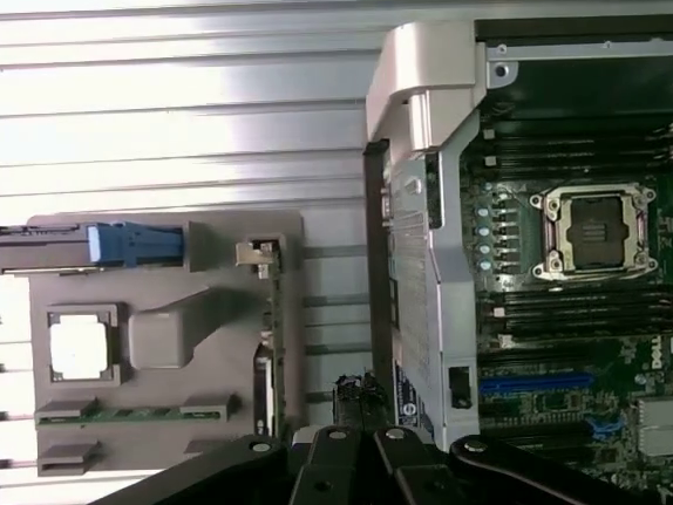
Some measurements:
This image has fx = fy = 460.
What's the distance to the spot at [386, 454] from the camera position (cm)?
It's about 10 centimeters away.
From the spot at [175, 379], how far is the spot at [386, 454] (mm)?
Estimated: 312 millimeters.
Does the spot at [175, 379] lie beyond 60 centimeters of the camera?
No
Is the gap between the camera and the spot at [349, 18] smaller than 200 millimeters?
No
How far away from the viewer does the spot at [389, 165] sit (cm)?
Its depth is about 33 centimeters.
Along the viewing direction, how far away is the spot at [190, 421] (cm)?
Roughly 35 centimeters.
